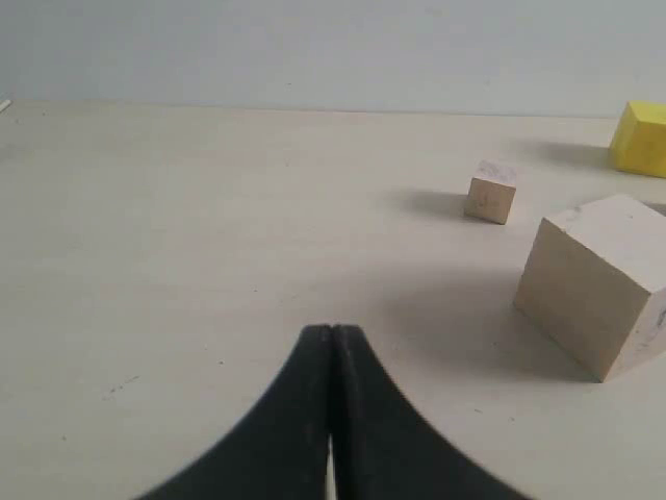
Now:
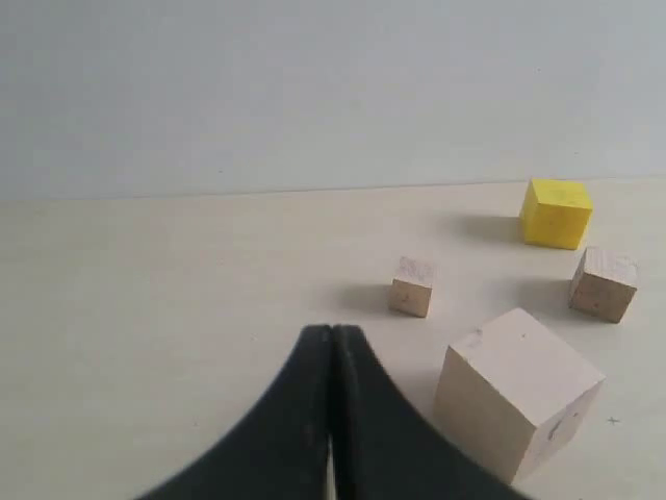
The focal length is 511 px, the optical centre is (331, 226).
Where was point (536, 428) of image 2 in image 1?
[650, 294]
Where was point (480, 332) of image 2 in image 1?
[579, 210]
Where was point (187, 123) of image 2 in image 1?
[260, 27]
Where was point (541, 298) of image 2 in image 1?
hidden
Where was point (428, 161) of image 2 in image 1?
[509, 88]
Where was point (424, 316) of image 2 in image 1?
[503, 222]
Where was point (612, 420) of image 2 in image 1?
out of view
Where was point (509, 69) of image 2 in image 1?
out of view
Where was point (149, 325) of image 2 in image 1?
[212, 209]
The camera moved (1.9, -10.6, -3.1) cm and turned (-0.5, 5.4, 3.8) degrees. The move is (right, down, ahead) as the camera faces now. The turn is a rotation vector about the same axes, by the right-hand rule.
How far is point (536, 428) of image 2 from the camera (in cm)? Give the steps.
Same point in image 1: (650, 294)
Lens distortion: small
Corrected for the turn = (650, 294) rotated by (0.5, -5.4, -3.8) degrees = (590, 267)
Parallax in y = 267 − 428 = -161 px
Pixels from centre = 267 − 226 = 41 px
Depth = (focal length × move down − pixels from centre × move ahead) / parallax = (511 × (-10.6) − 41 × (-3.1)) / (-161) = (-5416.6 − (-127.1)) / (-161) = -5289.5 / (-161) = 32.9 cm
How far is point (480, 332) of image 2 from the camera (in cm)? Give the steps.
Same point in image 1: (579, 210)
Lens distortion: small
Corrected for the turn = (579, 210) rotated by (0.5, -5.4, -3.8) degrees = (520, 192)
Parallax in y = 192 − 332 = -140 px
Pixels from centre = 192 − 226 = -34 px
Depth = (focal length × move down − pixels from centre × move ahead) / parallax = (511 × (-10.6) − (-34) × (-3.1)) / (-140) = (-5416.6 − 105.4) / (-140) = -5522 / (-140) = 39.4 cm
